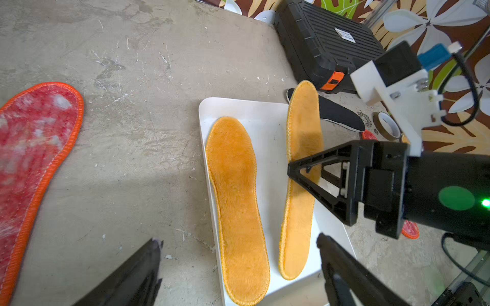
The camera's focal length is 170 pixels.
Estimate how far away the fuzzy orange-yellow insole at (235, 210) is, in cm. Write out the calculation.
True size ≈ 5.5 cm
Edges: (218, 213), (258, 208)
Apparent size = sqrt((258 - 218)^2 + (213 - 208)^2) = 40 px
Depth = focal length * true size / apparent size = 170 * 5.5 / 40 = 23.4 cm
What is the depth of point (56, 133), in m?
0.19
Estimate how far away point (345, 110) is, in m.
0.46
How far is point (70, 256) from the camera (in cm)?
16.2
